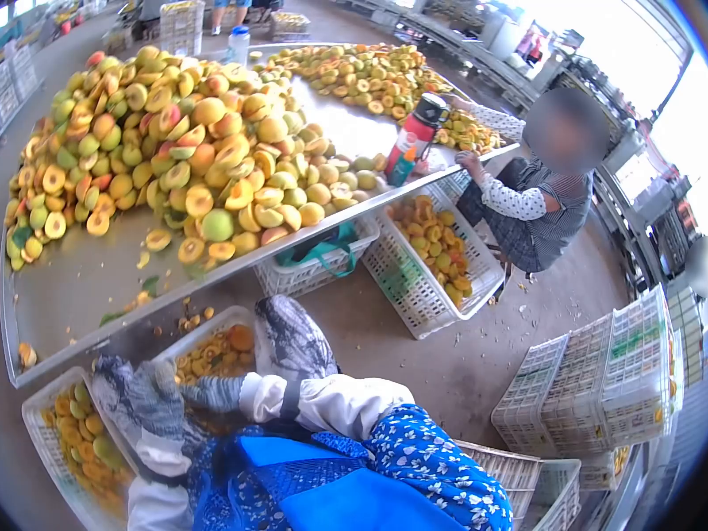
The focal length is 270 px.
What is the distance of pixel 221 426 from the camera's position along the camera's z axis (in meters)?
0.538

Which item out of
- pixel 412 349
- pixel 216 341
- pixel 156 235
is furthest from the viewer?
pixel 412 349

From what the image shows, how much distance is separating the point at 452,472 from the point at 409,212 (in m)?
0.958

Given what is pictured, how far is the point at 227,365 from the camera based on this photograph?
0.580 meters

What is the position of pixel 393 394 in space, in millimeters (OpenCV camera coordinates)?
(57, 178, 344)

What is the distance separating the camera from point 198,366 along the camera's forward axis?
55.7cm

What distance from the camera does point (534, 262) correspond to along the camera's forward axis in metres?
0.963

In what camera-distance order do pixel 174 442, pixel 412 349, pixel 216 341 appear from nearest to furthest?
1. pixel 174 442
2. pixel 216 341
3. pixel 412 349

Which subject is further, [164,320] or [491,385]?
[491,385]

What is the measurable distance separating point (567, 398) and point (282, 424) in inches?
36.67

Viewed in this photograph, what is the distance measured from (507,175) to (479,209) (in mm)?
517

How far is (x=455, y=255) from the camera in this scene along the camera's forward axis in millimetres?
1076

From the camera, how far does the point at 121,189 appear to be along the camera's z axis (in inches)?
18.20

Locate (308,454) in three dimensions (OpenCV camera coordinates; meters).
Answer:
(-0.049, 0.229, 0.268)

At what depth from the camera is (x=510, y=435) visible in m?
0.853

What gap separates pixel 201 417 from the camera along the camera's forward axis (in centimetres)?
53.3

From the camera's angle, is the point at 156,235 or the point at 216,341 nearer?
the point at 156,235

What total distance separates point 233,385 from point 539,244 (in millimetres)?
1128

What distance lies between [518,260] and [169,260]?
3.989 ft

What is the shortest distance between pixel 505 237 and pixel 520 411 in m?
0.720

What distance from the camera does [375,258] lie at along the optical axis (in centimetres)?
106.9

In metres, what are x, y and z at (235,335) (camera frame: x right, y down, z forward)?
(-0.292, 0.179, 0.622)

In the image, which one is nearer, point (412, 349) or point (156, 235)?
point (156, 235)
